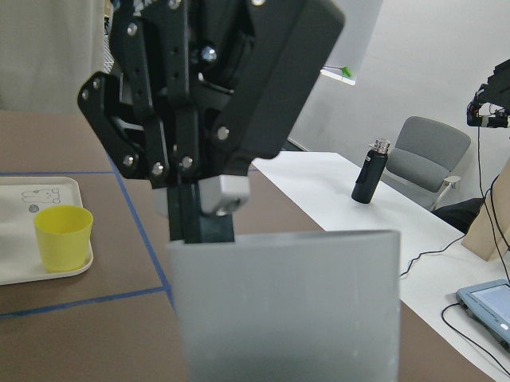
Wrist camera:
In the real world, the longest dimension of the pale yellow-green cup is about 9.6 cm.
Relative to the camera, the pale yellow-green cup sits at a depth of 55.8 cm.
